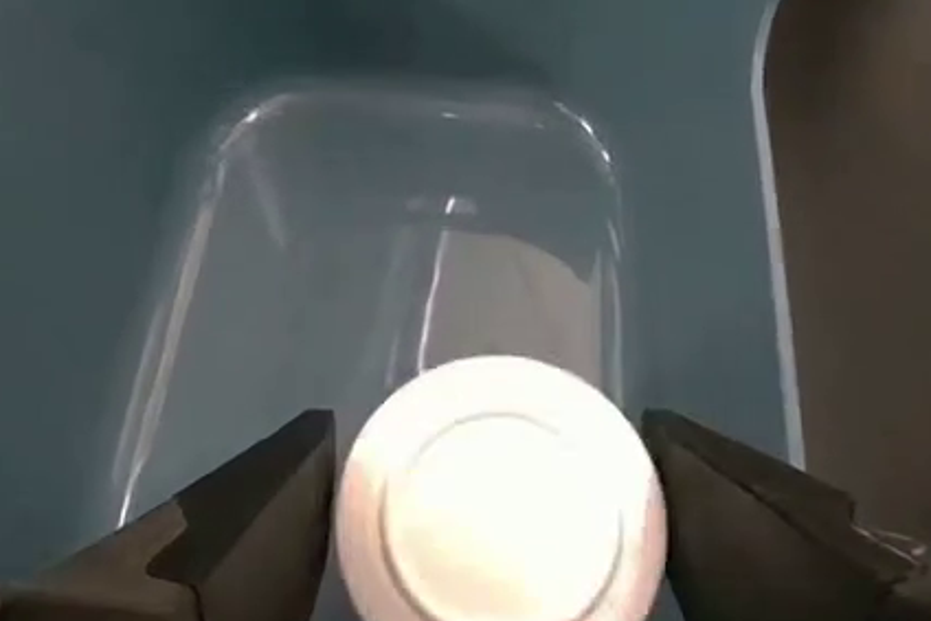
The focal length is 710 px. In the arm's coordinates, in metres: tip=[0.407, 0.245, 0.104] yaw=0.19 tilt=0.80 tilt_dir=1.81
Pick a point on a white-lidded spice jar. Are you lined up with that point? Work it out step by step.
White-lidded spice jar: pixel (499, 527)
Spot straight below the gripper: (491, 437)
Error right in the image ≈ -0.001 m
Error up in the image ≈ -0.017 m
Image right, in the arm's axes = (cos(yaw), sin(yaw)) = (cos(0.19), sin(0.19)) = (0.982, 0.189)
Image up, in the arm's axes = (-sin(yaw), cos(yaw)) = (-0.189, 0.982)
Move = error right × image right + error up × image up = -0.001 × (0.982, 0.189) + (-0.017) × (-0.189, 0.982) = (0.002, -0.017) m
Target = tip + move = (0.407, 0.245) + (0.002, -0.017) = (0.409, 0.228) m
Length of the move = √(0.002² + (-0.017)²) = 0.017 m
Lined up (within 0.02 m)? 0.017 < 0.02, so yes
